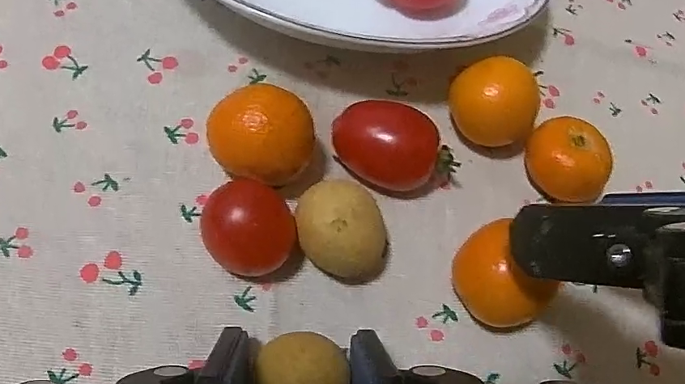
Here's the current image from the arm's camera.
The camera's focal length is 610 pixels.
Calling sorted(objects, key=lambda o: o.y) on pixel coordinates with y pointing down, which is first, the red tomato @ (248, 226) or the orange fruit @ (257, 128)?
the orange fruit

If rows were numbered upward starting from the bottom edge, which of the orange fruit @ (257, 128) or the red tomato @ (248, 226) would be in a higher-numbered row?
the orange fruit

